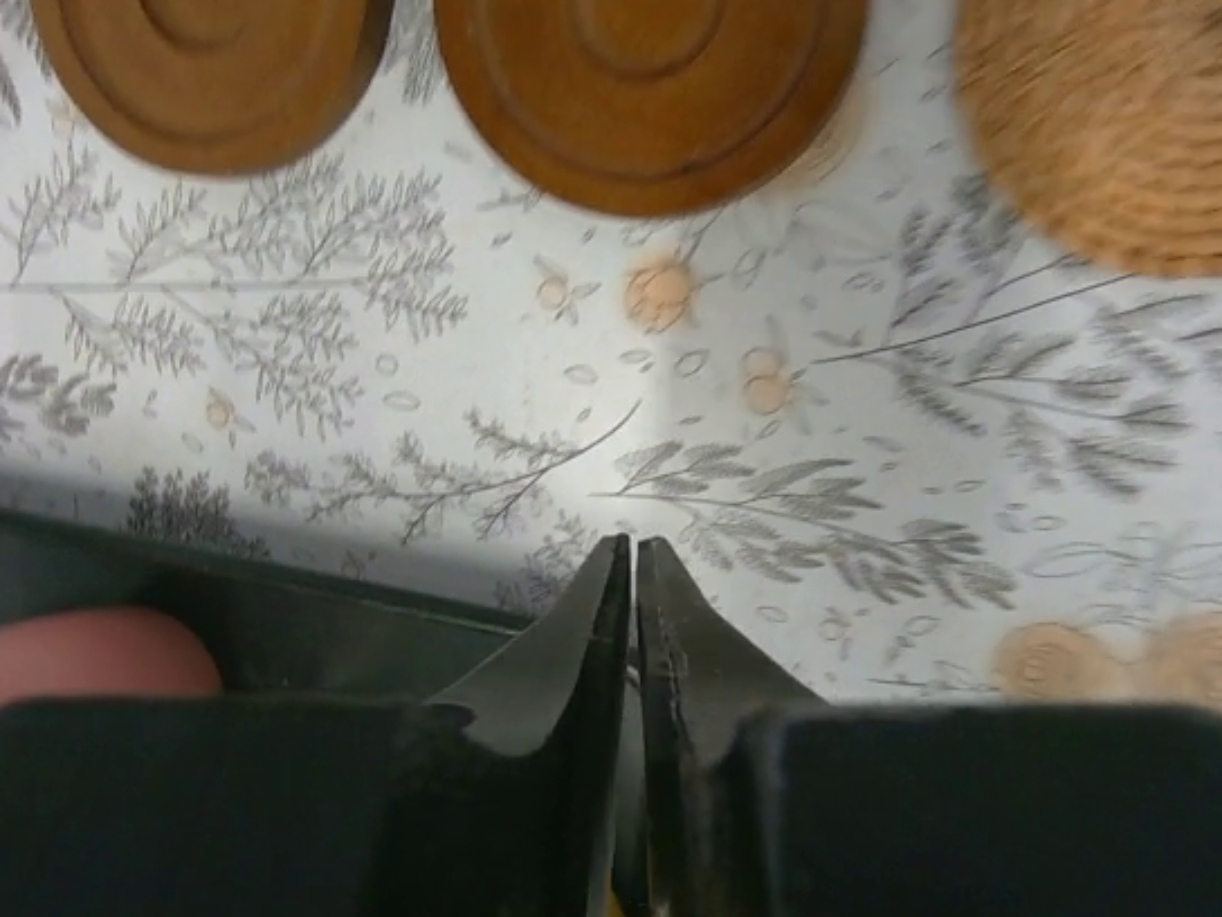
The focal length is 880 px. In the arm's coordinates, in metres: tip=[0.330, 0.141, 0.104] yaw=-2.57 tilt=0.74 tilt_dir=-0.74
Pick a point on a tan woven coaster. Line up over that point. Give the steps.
Tan woven coaster: pixel (1151, 43)
Going straight down, the gripper lands at: (716, 458)
Gap right in the picture ≈ 0.098 m
Gap up in the picture ≈ 0.099 m
Picture right, in the arm's axes = (cos(yaw), sin(yaw)) = (cos(-2.57), sin(-2.57)) = (-0.841, -0.541)
Picture up, in the arm's axes = (-sin(yaw), cos(yaw)) = (0.541, -0.841)
Move = gap right · picture right + gap up · picture up = 0.098 · (-0.841, -0.541) + 0.099 · (0.541, -0.841) = (-0.029, -0.136) m
Target = tip + move = (0.330, 0.141) + (-0.029, -0.136) = (0.301, 0.005) m
Length of the move = √((-0.029)² + (-0.136)²) = 0.139 m
Lined up before the move (within 0.02 m)? 0.139 ≥ 0.02, so no
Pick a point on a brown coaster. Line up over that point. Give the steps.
Brown coaster: pixel (652, 52)
Going straight down, the gripper lands at: (716, 458)
Gap right in the picture ≈ -0.016 m
Gap up in the picture ≈ 0.103 m
Picture right, in the arm's axes = (cos(yaw), sin(yaw)) = (cos(-2.57), sin(-2.57)) = (-0.841, -0.541)
Picture up, in the arm's axes = (-sin(yaw), cos(yaw)) = (0.541, -0.841)
Move = gap right · picture right + gap up · picture up = -0.016 · (-0.841, -0.541) + 0.103 · (0.541, -0.841) = (0.069, -0.078) m
Target = tip + move = (0.330, 0.141) + (0.069, -0.078) = (0.399, 0.063) m
Length of the move = √(0.069² + (-0.078)²) = 0.104 m
Lined up before the move (within 0.02 m)? 0.104 ≥ 0.02, so no
